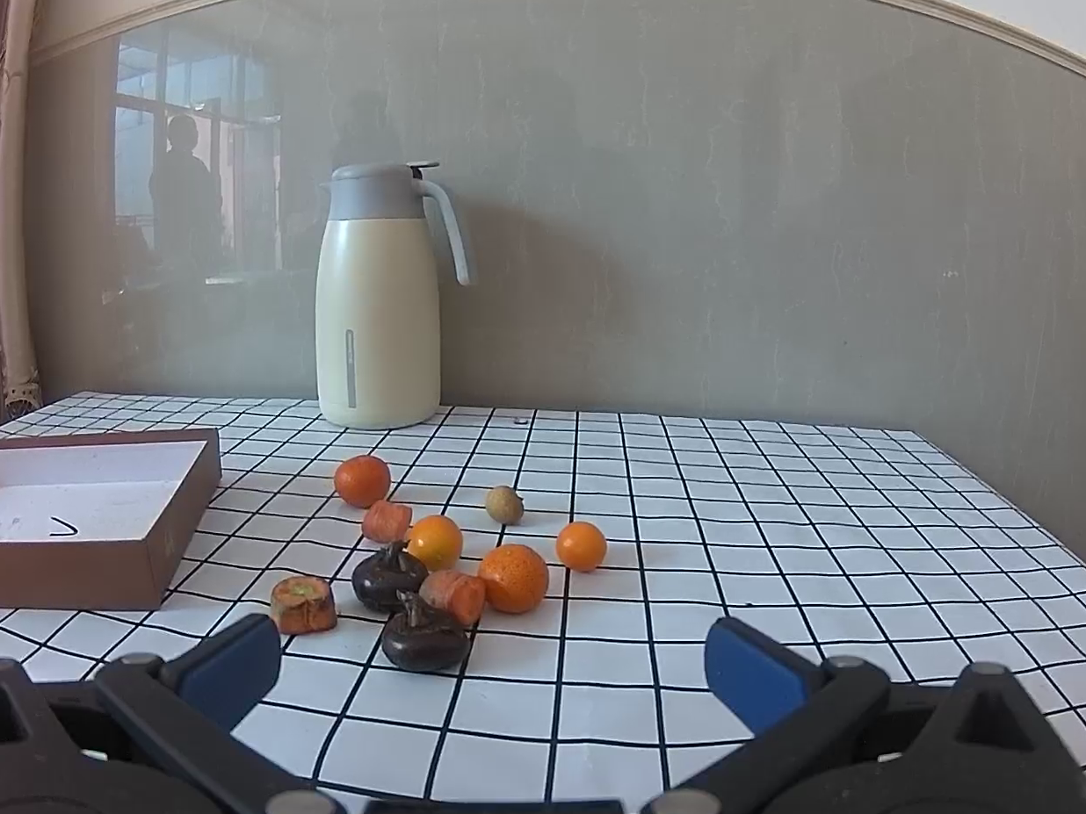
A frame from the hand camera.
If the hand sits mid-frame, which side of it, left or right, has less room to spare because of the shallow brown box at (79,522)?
left
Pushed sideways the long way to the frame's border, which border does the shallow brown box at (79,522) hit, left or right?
right
